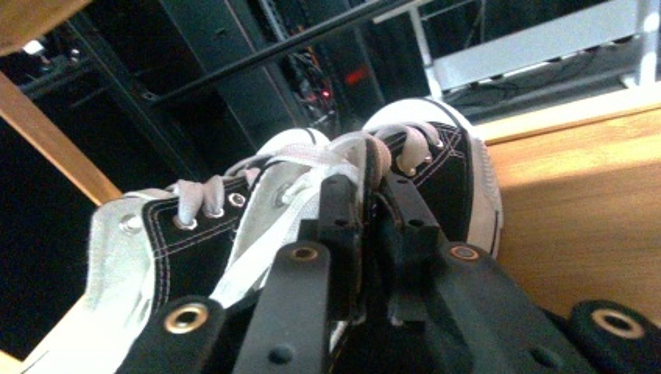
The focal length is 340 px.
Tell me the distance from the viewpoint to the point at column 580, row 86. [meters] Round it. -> It's 1.5 m away.
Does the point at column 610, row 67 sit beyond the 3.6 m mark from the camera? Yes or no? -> No.
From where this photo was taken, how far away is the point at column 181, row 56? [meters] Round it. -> Roughly 1.4 m from the viewpoint.
